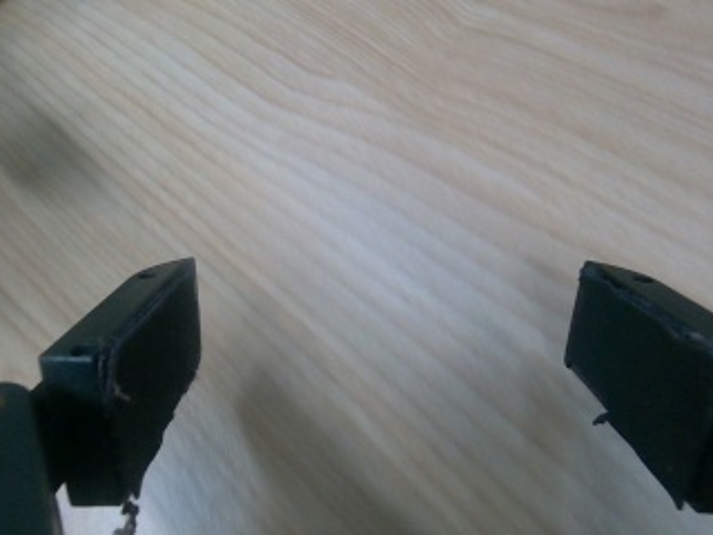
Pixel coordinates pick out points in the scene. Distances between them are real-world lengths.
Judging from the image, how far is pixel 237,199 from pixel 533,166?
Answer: Taking depth into account, pixel 237,199 and pixel 533,166 are 8.7 cm apart.
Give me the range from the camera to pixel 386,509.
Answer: Seen from the camera, pixel 386,509 lies at a depth of 10.0 cm.
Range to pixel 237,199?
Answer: The camera is separated from pixel 237,199 by 14.2 cm.
